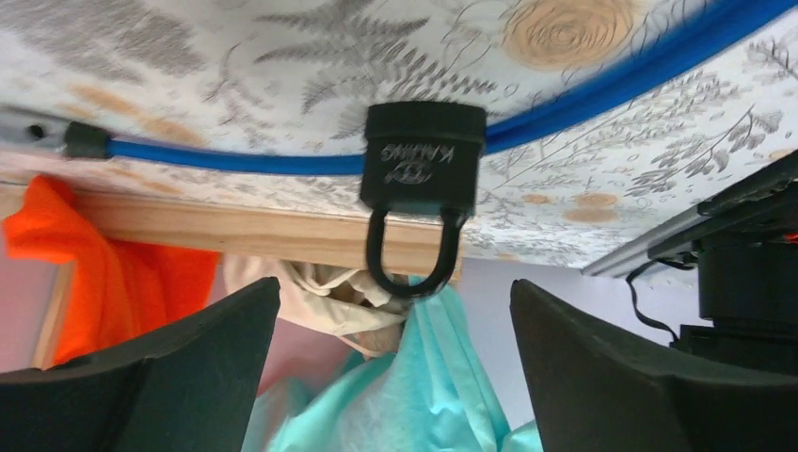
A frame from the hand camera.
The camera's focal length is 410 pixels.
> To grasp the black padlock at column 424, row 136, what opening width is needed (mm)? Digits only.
50
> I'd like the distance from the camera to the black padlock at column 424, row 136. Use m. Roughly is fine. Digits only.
0.18
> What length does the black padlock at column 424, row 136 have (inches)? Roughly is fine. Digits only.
3
